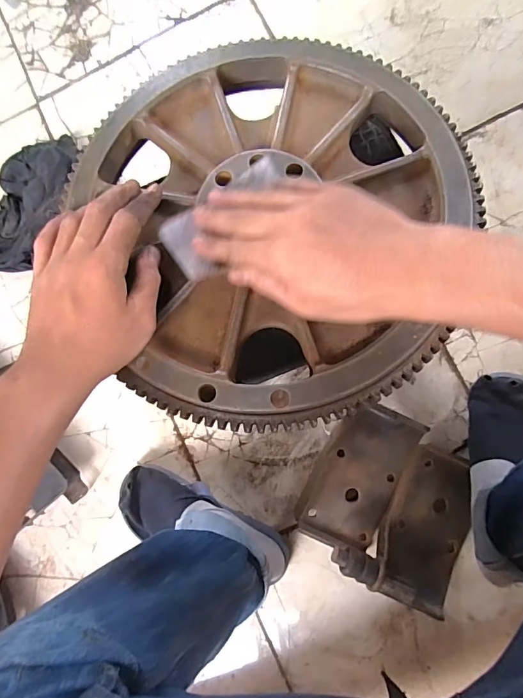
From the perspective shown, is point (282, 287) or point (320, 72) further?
point (320, 72)

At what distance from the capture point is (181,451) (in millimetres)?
663

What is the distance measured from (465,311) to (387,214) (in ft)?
0.240

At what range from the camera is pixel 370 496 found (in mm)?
612

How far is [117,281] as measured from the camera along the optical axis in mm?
286

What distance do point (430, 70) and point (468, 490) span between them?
610 mm

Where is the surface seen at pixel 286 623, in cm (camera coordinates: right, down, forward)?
(3.5, 38.4, 62.0)

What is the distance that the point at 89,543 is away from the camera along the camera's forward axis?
2.178ft

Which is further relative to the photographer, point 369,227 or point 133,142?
point 133,142

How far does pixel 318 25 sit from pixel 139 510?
77.6 centimetres

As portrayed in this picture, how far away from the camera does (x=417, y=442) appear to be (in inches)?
23.67

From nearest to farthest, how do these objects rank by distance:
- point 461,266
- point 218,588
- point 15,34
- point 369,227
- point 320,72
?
point 461,266, point 369,227, point 320,72, point 218,588, point 15,34

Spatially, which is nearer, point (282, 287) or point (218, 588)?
point (282, 287)

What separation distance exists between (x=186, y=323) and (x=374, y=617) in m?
0.520

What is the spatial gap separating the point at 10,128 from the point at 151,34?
28.7 cm

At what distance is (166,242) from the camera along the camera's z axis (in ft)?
1.062

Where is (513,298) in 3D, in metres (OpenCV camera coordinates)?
(0.123, -0.025, 0.216)

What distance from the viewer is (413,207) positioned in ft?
1.075

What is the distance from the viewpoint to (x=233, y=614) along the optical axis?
16.93 inches

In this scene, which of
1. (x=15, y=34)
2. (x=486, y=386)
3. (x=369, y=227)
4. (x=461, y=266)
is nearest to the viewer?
(x=461, y=266)

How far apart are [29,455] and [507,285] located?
267 mm

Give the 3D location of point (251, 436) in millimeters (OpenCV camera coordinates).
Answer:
(-15, 128, 650)

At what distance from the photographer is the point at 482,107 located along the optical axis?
65.3cm
